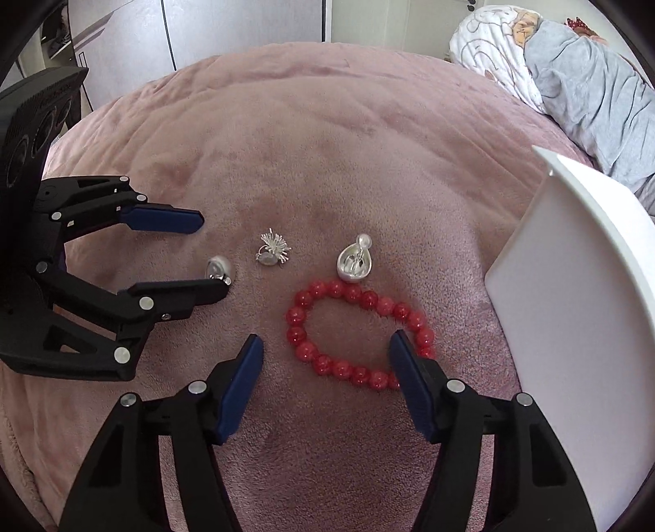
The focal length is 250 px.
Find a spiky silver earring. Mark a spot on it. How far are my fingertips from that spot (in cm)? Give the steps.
Where the fingertips would meet: pixel (329, 341), depth ≈ 12.9 cm
Spiky silver earring: pixel (273, 250), depth ≈ 13.9 cm
Ahead = object depth - fingertip depth = 13.9 - 12.9 = 1.0 cm
Right of the fingertips ≈ -3.1 cm
Down from the fingertips ≈ -4.9 cm
Total distance = √(ahead² + right² + down²) = √(1.0² + (-3.1)² + (-4.9)²) = 5.9 cm
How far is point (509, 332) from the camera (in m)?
0.118
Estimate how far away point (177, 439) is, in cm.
4.5
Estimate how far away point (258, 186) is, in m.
0.168
